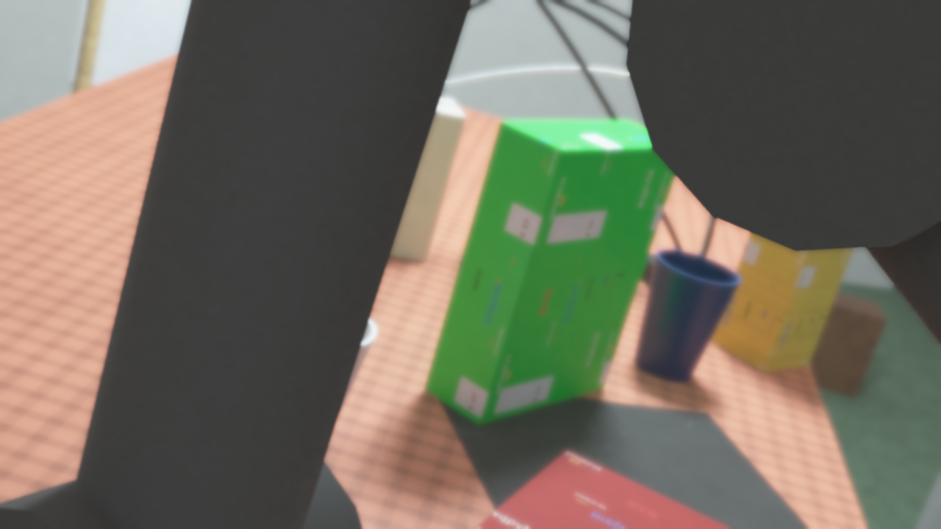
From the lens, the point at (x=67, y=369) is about 829 mm away.
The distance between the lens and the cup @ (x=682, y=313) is 1067 mm.
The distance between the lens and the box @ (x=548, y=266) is 896 mm.
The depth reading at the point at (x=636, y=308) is 1254 mm.
